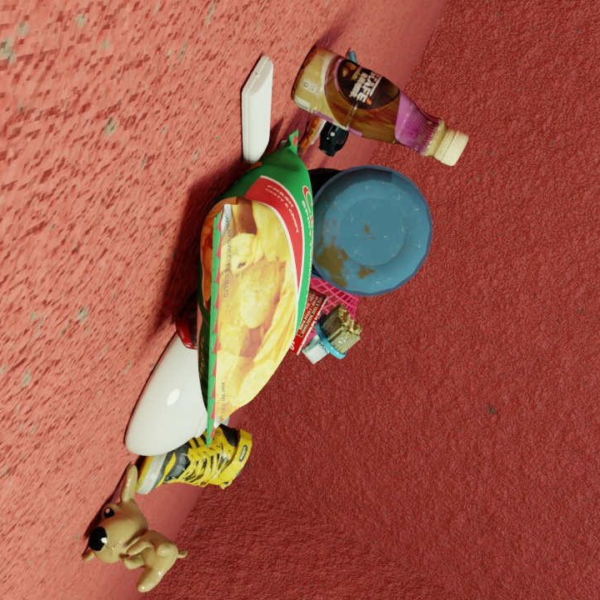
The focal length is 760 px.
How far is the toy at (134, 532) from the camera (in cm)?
88.2
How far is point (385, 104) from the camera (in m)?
0.688
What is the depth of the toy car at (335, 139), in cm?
111.0
